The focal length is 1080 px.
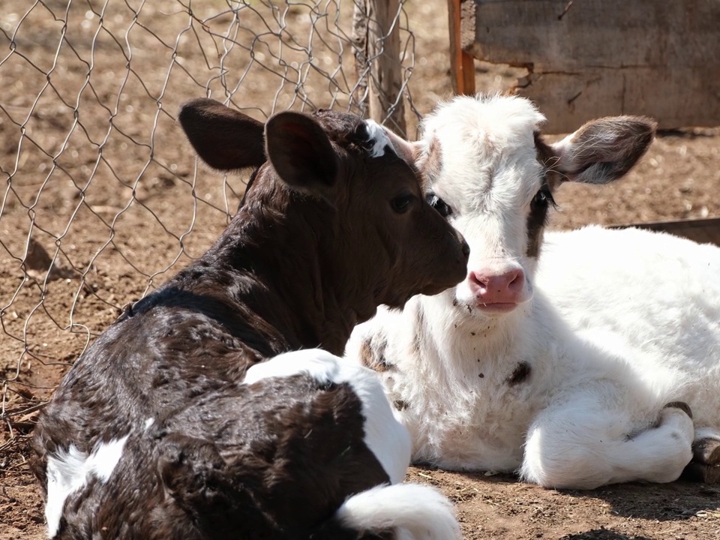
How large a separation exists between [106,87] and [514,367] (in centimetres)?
615

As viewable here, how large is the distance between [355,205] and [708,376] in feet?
6.74

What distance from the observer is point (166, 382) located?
3.24 metres

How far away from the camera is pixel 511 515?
416 cm

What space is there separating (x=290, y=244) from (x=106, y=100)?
5.88 metres

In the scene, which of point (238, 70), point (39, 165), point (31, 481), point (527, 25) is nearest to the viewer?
point (31, 481)

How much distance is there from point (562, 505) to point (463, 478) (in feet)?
1.63

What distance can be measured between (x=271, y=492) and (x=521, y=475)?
1.95 m

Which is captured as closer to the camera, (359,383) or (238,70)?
(359,383)

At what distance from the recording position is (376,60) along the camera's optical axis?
6210mm

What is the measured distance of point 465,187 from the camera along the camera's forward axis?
183 inches

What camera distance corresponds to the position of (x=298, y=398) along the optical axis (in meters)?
3.08

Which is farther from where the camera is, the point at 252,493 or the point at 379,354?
the point at 379,354

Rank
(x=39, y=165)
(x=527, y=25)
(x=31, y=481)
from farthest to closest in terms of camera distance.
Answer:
(x=39, y=165)
(x=527, y=25)
(x=31, y=481)

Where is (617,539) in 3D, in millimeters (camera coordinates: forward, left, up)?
(3883, -926, -969)

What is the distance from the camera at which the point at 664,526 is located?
4.04 m

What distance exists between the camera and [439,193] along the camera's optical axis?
15.3 feet

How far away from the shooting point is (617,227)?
6.53m

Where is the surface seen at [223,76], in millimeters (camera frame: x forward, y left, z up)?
(5669, 717, 1011)

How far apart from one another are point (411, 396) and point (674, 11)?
3.12 meters

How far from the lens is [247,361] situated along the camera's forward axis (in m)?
3.38

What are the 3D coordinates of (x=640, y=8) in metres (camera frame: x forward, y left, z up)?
(6.39, -1.66, 1.55)
